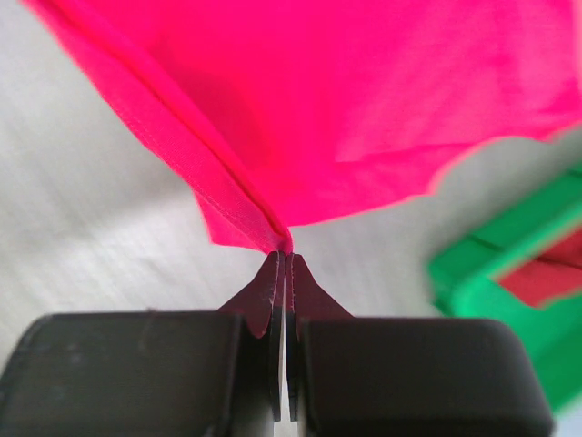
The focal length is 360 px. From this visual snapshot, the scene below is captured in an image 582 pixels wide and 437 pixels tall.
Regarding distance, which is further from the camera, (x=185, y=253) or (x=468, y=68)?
(x=468, y=68)

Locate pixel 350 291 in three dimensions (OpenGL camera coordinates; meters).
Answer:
(0.052, -0.065, -0.316)

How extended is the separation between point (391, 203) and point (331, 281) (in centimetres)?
8.4

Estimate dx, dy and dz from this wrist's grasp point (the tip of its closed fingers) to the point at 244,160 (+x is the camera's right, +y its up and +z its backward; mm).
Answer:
(-30, 58, -97)

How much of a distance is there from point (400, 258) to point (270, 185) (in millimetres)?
144

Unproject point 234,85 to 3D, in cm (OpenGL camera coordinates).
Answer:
(-3.8, 8.6, -22.9)

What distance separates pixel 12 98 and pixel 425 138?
0.28 metres

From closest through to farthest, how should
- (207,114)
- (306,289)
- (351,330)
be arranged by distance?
(351,330) → (306,289) → (207,114)

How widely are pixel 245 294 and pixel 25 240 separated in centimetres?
19.7

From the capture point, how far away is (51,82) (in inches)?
7.84

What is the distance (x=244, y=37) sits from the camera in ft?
0.72

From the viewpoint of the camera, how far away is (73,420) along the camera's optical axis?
2.9 centimetres

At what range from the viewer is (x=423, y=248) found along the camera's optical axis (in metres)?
0.33

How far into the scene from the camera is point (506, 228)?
1.031 feet

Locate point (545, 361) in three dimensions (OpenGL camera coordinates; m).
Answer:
(0.307, -0.174, -0.427)

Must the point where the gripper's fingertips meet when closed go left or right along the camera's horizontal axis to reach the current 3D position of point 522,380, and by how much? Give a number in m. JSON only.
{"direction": "right", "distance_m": 0.023}

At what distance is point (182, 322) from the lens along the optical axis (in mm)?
35

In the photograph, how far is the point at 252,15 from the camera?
217 millimetres

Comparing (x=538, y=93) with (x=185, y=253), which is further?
(x=538, y=93)

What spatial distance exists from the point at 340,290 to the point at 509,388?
0.29 metres

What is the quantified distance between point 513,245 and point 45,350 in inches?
12.88

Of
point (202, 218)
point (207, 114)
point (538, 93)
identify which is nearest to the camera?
point (207, 114)

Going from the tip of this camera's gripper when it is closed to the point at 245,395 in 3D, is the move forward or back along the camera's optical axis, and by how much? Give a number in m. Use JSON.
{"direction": "back", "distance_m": 0.103}

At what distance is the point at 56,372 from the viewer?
0.103 feet

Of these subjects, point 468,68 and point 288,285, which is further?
point 468,68

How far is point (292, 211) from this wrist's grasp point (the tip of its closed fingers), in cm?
12.3

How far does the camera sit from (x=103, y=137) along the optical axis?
0.709ft
